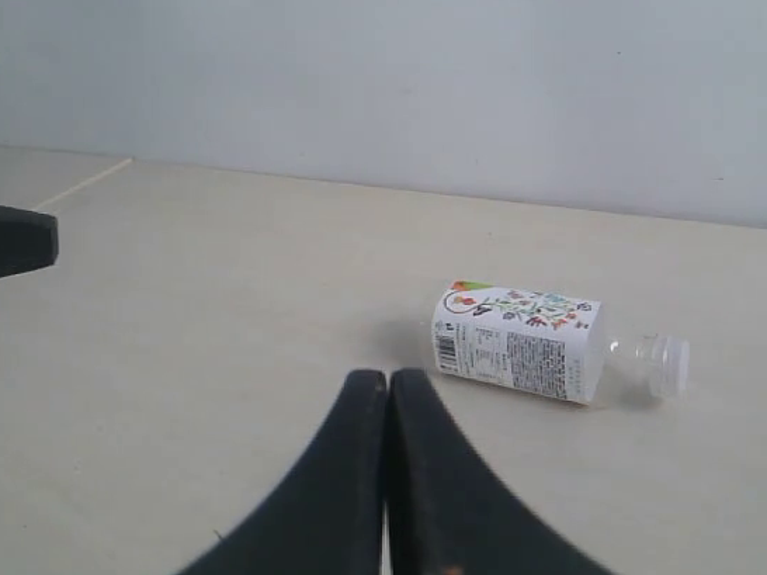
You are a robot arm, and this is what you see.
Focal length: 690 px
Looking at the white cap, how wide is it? 0.022 m
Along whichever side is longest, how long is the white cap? 0.039 m
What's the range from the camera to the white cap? 0.445 m
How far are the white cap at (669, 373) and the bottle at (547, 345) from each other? 0.077 m
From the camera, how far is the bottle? 0.466 m
